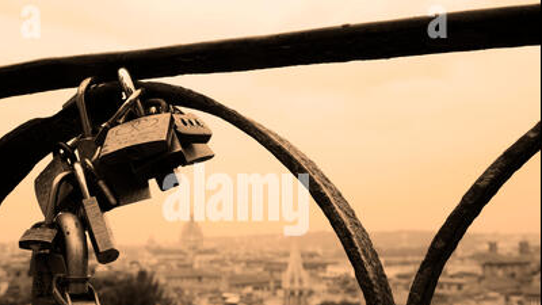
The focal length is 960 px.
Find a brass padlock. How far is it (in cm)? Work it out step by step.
Position in the image: (136, 133)
Edge pixels: (117, 163), (148, 114)
Apparent size = √((148 − 117)² + (163 − 114)²) = 58 px
Physical size ≈ 3.6 cm
Depth = focal length × physical size ÷ apparent size = 960 × 3.6 ÷ 58 = 59.6 cm
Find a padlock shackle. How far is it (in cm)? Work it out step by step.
Position in the image: (73, 251)
Edge pixels: (68, 212), (80, 293)
Apparent size = √((80 − 68)² + (293 − 212)²) = 82 px
Physical size ≈ 5.3 cm
Depth = focal length × physical size ÷ apparent size = 960 × 5.3 ÷ 82 = 62.0 cm
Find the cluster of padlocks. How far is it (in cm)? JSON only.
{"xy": [84, 206], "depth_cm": 61.9}
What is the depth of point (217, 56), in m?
0.613
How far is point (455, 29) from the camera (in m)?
0.537
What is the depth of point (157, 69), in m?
0.644
